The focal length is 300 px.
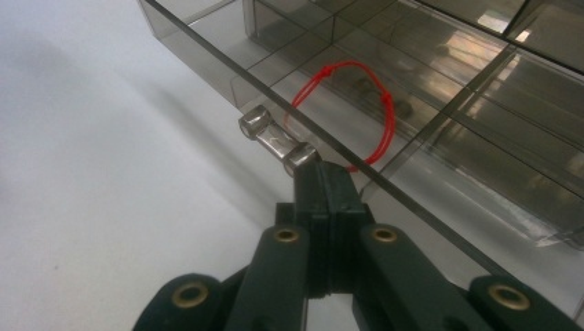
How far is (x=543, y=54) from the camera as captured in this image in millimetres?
108

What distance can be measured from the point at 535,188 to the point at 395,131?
72 millimetres

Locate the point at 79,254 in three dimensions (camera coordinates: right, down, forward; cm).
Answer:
(-9.4, 3.9, 13.1)

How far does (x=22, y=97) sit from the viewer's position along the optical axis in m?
0.18

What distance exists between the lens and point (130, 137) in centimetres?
16.9

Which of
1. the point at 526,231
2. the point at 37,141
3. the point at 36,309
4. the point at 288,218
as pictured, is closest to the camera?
the point at 288,218

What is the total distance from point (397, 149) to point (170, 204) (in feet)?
0.41

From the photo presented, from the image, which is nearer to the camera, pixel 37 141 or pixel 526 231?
pixel 526 231

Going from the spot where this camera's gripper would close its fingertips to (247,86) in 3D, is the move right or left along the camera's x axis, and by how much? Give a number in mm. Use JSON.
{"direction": "left", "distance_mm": 23}

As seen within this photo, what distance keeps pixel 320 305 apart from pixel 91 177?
5.11 inches

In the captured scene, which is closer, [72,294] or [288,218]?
[288,218]

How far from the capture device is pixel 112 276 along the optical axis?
0.13 meters

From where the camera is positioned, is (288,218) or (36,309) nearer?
(288,218)

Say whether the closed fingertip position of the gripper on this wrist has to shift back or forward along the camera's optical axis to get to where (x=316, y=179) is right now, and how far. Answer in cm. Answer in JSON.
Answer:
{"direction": "back", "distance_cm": 2.1}

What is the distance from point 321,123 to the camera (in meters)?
0.18

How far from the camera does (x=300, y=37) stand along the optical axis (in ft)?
0.63

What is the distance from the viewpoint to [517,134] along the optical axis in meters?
0.13

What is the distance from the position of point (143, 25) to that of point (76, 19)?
5.3cm

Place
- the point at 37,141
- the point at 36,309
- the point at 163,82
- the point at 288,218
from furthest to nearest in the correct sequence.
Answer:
the point at 163,82 > the point at 37,141 > the point at 36,309 > the point at 288,218

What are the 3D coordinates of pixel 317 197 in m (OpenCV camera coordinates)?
(0.007, 0.009, 0.083)

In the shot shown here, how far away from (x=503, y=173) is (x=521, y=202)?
0.02 m

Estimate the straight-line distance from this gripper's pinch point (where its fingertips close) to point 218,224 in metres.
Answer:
0.06

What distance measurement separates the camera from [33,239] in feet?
0.44

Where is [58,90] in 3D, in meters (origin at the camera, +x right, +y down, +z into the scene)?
(-0.147, -0.048, 0.188)

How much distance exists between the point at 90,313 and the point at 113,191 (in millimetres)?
57

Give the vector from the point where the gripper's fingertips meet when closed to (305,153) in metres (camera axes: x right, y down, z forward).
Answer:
(-0.004, -0.012, -0.012)

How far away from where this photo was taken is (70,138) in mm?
167
